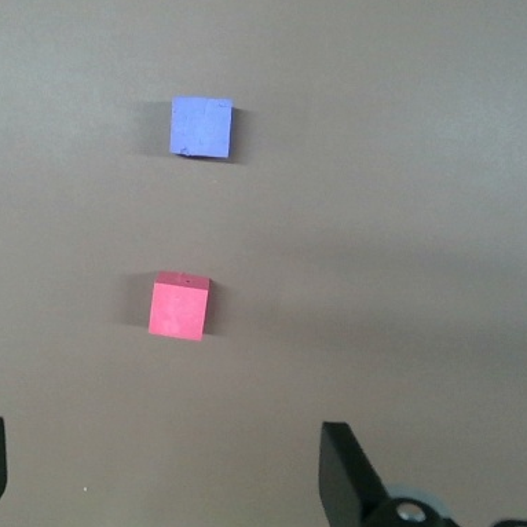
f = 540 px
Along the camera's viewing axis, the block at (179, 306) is 59 centimeters out.
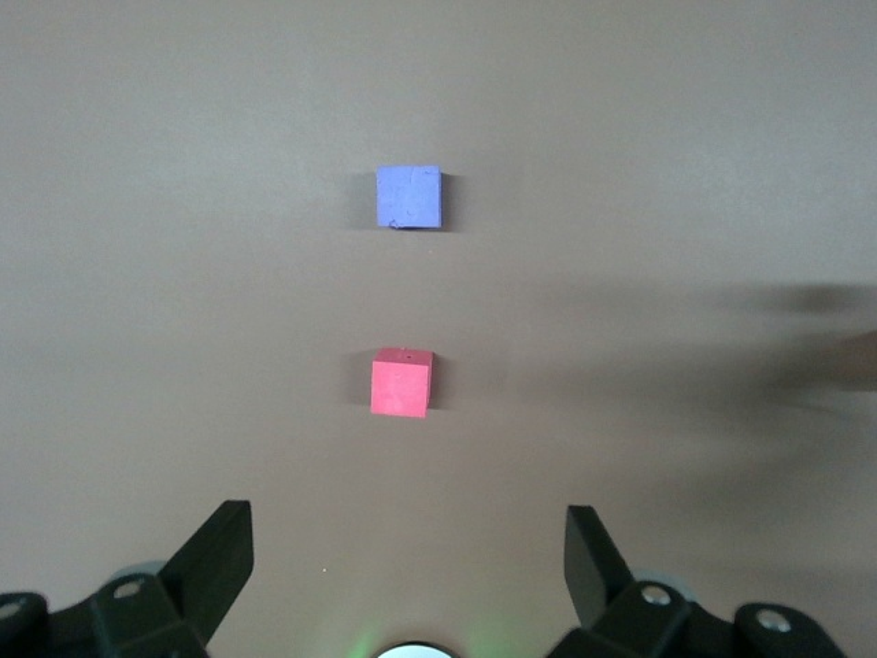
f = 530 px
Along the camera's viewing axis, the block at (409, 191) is 52 centimeters out.
